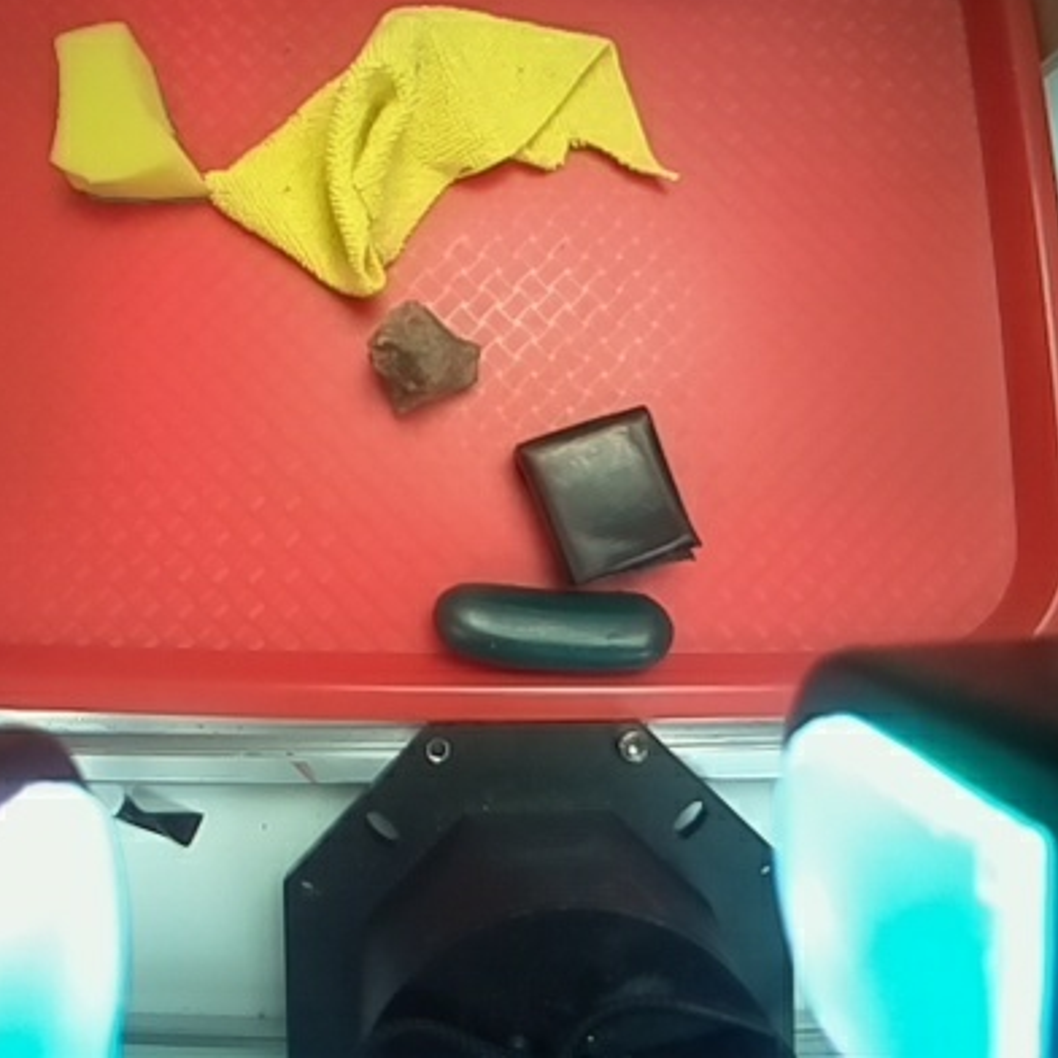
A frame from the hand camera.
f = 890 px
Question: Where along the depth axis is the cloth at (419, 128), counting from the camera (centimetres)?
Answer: 33.6 centimetres

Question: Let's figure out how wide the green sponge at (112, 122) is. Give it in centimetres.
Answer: 4.6 centimetres

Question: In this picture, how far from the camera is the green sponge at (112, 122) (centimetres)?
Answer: 33.1 centimetres

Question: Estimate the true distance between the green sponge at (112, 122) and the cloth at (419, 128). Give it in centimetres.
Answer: 11.6 centimetres

